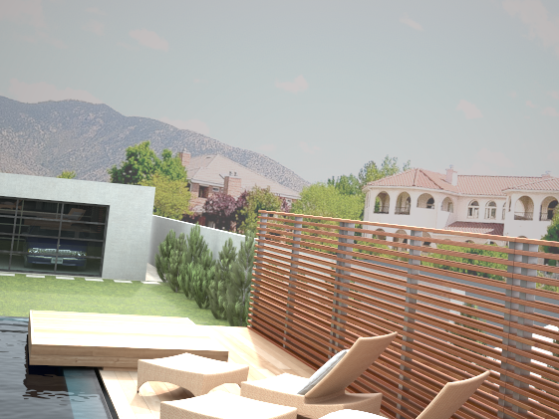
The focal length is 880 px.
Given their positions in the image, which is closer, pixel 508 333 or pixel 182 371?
pixel 508 333

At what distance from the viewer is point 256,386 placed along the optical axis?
764 cm

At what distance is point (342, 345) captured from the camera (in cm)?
972

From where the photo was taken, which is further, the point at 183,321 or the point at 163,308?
the point at 163,308

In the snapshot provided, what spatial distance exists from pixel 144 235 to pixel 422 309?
19.6m

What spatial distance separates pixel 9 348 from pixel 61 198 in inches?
641

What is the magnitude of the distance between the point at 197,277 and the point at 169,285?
142 inches

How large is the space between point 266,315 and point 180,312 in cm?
739

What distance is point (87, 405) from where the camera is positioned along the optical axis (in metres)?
7.75

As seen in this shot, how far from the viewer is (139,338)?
32.5 feet

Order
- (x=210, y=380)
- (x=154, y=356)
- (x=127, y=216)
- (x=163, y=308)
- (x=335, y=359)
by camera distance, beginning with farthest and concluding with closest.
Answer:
(x=127, y=216), (x=163, y=308), (x=154, y=356), (x=210, y=380), (x=335, y=359)

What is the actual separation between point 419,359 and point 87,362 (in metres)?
3.50

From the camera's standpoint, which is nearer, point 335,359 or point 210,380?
point 335,359

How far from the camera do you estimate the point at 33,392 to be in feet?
26.5

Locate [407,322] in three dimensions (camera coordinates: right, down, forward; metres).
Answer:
(1.14, 1.01, 7.96)

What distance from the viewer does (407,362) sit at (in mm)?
7931

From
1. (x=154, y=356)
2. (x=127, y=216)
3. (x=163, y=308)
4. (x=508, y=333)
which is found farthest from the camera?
(x=127, y=216)

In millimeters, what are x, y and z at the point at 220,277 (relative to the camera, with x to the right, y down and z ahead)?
(-1230, 1414, 18923)

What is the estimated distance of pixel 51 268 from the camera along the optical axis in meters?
26.0

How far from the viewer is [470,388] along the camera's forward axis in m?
5.86

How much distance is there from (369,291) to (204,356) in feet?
6.32

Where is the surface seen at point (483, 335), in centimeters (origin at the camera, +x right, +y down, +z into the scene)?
(157, 97, 680)

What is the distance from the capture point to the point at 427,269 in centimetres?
763
